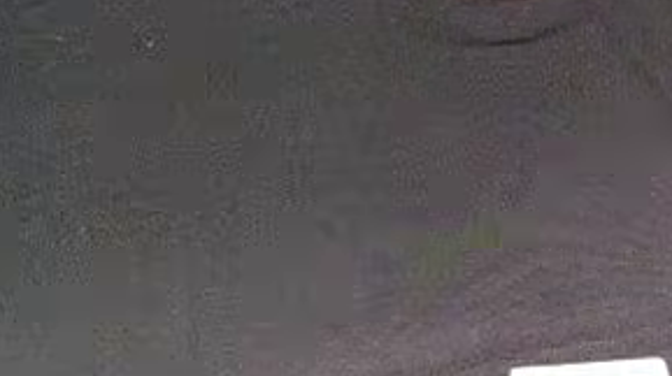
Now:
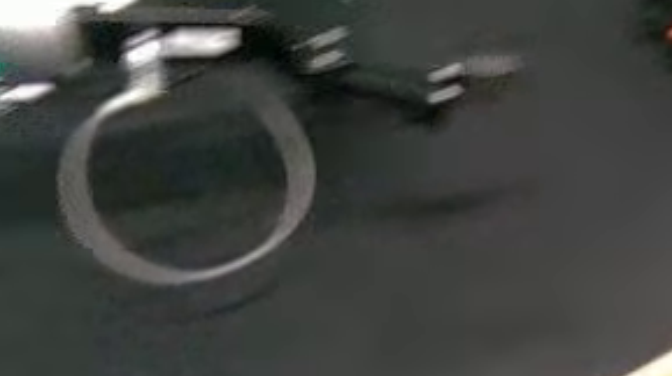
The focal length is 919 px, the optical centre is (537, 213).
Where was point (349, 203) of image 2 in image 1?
out of view
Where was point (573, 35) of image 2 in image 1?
out of view
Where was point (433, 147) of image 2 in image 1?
out of view
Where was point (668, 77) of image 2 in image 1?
out of view
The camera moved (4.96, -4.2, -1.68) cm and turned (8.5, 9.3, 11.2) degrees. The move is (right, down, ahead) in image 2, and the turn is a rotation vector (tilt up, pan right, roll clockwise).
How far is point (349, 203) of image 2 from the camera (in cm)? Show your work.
Same point in image 1: out of view, so can't triangulate
Depth ≈ 41.5 cm
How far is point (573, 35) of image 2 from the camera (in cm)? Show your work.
Same point in image 1: out of view, so can't triangulate
Depth ≈ 56.3 cm
